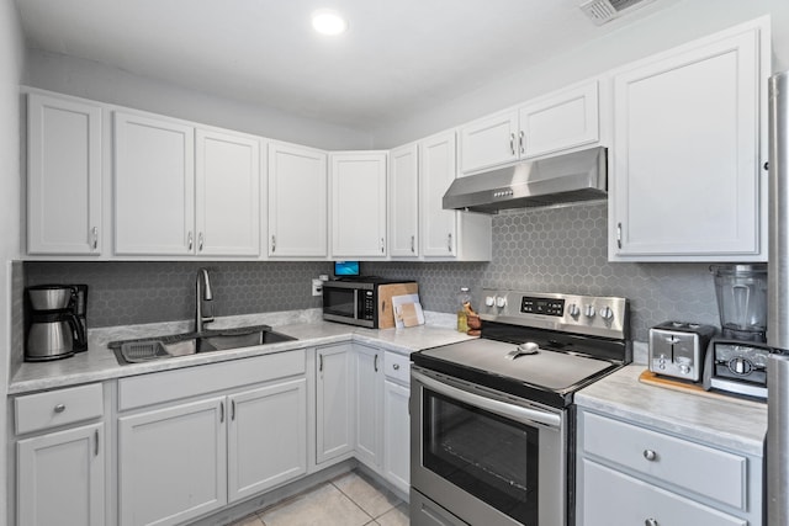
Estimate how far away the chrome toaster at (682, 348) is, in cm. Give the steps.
Edges: (649, 331), (717, 331)
True size: about 26.2 cm
Size in pixels = 717 - 649 = 68 px
Focal length: about 390 px
Depth = focal length * true size / size in pixels = 390 * 26.2 / 68 = 150.3 cm
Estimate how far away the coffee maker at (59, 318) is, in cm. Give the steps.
Edges: (54, 283), (54, 360)
True size: about 35.9 cm
Size in pixels = 360 - 283 = 77 px
Depth = focal length * true size / size in pixels = 390 * 35.9 / 77 = 181.8 cm
